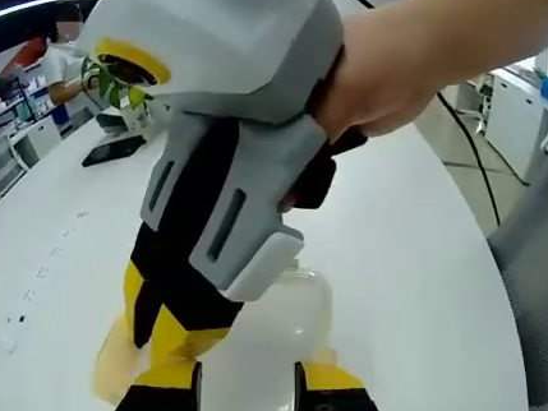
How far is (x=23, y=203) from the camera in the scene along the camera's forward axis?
47.1 centimetres

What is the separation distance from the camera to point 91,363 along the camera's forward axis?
0.595ft

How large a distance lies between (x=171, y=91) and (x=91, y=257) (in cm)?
31.7

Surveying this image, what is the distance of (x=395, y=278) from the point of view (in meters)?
0.238

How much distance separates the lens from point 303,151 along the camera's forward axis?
0.080 metres

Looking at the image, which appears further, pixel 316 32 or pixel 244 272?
pixel 244 272

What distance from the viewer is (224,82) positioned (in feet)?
0.212

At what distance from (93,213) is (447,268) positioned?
503 millimetres

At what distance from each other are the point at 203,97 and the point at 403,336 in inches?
8.83

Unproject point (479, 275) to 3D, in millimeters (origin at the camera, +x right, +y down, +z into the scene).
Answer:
(228, 66, 225)

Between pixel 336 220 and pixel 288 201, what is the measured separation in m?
0.233

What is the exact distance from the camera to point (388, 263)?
9.99 inches

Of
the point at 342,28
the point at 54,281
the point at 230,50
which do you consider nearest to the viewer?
the point at 230,50

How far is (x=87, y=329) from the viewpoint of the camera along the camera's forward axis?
21.1cm

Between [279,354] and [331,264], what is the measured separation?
104 mm

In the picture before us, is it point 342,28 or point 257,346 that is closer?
point 342,28

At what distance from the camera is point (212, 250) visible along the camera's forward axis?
94mm

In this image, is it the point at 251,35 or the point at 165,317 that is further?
the point at 165,317

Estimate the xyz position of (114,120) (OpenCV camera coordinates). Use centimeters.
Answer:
(-43.9, -25.3, 64.0)

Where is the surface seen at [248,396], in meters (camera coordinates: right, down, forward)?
(-0.017, 0.142, 0.166)

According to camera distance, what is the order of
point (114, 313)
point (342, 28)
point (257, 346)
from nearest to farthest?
point (342, 28) < point (257, 346) < point (114, 313)

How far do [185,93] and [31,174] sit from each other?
0.954 metres

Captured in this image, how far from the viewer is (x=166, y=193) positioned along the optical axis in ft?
0.382
